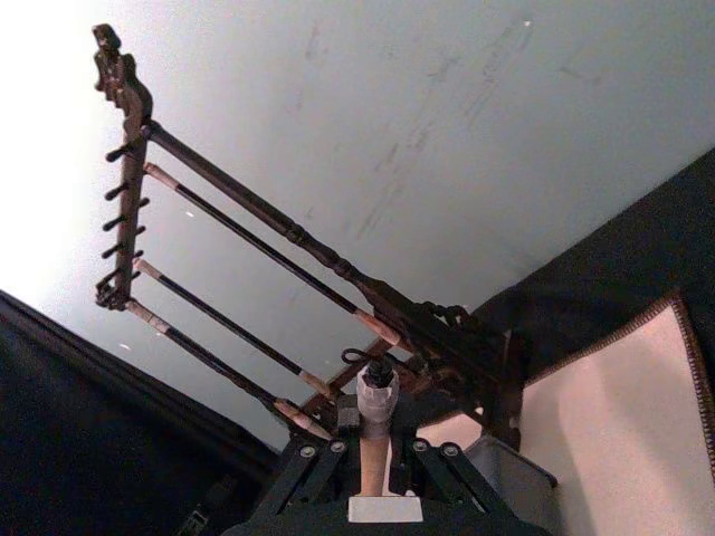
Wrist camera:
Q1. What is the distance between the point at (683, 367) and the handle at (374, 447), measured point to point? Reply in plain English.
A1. The distance from the point at (683, 367) to the handle at (374, 447) is 15.6 cm.

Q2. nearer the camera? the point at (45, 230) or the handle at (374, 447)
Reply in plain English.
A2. The nearer to the camera, of the point at (45, 230) and the handle at (374, 447), is the handle at (374, 447).

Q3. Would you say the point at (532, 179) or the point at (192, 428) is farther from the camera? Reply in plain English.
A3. For the point at (532, 179) versus the point at (192, 428), the deeper object is the point at (192, 428).

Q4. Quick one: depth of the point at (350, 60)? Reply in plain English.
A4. In camera coordinates, the point at (350, 60) has a depth of 36.4 cm.

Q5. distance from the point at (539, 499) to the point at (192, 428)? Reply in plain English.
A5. A string stretched from the point at (539, 499) to the point at (192, 428) would measure 103.6 cm.

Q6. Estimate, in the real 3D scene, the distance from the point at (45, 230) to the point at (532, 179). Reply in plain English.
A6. The actual distance between the point at (45, 230) and the point at (532, 179) is close to 82.7 cm.

